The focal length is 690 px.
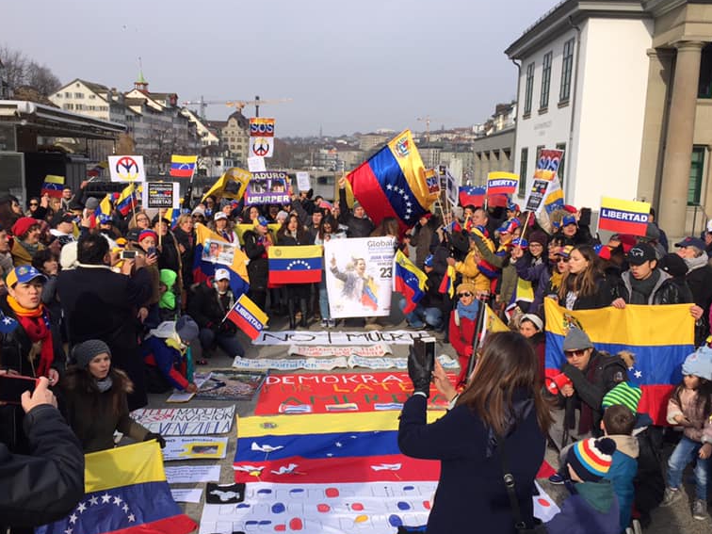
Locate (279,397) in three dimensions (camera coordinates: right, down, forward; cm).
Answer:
(-86, 147, 772)

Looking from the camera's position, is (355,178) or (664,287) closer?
(664,287)

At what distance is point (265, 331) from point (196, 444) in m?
4.71

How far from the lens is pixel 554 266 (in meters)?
8.77

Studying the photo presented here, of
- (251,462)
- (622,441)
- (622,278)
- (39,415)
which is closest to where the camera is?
(39,415)

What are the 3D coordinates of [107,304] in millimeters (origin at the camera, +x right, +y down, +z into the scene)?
(-2135, 325, 5942)

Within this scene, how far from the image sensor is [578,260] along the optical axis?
22.4 feet

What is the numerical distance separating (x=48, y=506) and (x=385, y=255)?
30.5 feet

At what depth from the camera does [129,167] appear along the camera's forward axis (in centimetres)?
1256

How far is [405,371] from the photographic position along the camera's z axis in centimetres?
865

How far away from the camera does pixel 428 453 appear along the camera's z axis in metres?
2.83

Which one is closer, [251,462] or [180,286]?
[251,462]

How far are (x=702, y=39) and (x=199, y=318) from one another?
20975 millimetres

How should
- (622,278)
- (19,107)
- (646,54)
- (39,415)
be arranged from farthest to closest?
(646,54), (19,107), (622,278), (39,415)

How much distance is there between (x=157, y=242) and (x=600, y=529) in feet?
22.9

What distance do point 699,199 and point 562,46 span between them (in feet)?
27.2

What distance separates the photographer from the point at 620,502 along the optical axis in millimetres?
4479

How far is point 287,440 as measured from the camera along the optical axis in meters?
6.04

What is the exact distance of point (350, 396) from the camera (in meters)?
7.78

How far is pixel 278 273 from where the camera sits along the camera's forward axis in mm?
11254

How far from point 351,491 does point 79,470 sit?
3.50m

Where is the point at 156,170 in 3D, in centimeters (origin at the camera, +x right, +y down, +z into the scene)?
(-1794, -863, 6245)

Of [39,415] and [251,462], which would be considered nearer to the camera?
[39,415]
